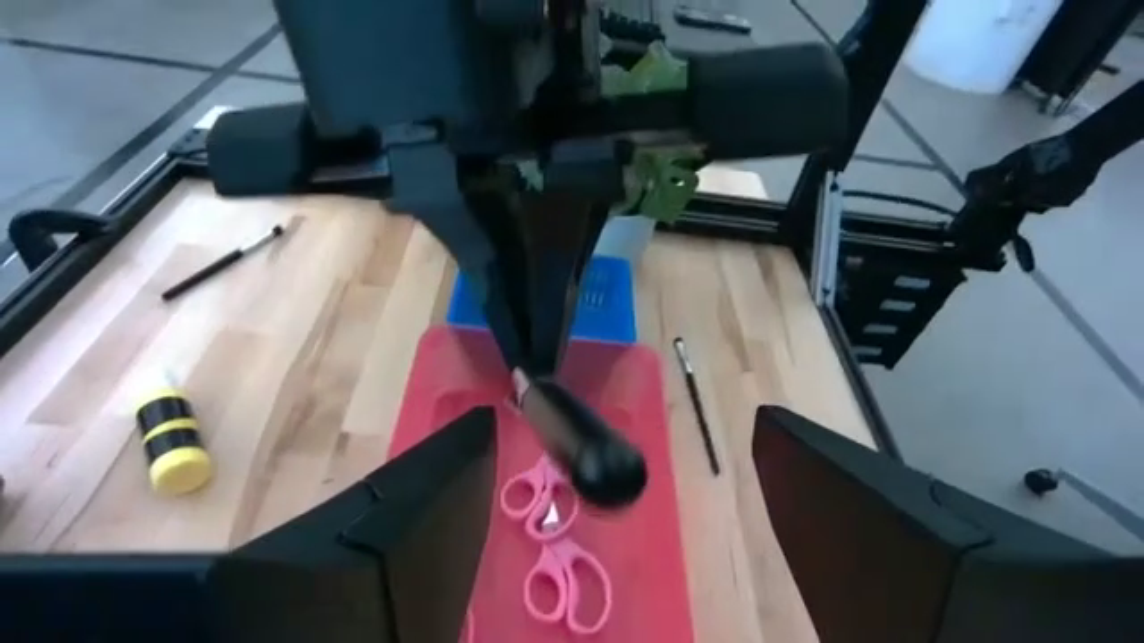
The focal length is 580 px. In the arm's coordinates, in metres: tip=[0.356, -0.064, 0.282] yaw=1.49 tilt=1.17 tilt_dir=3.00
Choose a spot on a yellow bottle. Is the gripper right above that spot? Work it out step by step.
Yellow bottle: at (170, 443)
Where the gripper would land: below the picture
Gap right in the picture ≈ -0.251 m
Gap up in the picture ≈ 0.158 m
Picture right, in the arm's axes = (cos(yaw), sin(yaw)) = (cos(1.49), sin(1.49)) = (0.081, 0.997)
Picture up, in the arm's axes = (-sin(yaw), cos(yaw)) = (-0.997, 0.081)
Move = gap right * picture right + gap up * picture up = -0.251 * (0.081, 0.997) + 0.158 * (-0.997, 0.081) = (-0.178, -0.237) m
New position = tip + move = (0.356, -0.064) + (-0.178, -0.237) = (0.178, -0.301) m
Length of the move = sqrt((-0.178)^2 + (-0.237)^2) = 0.296 m
Lined up (within 0.02 m)? 0.296 >= 0.02, so no
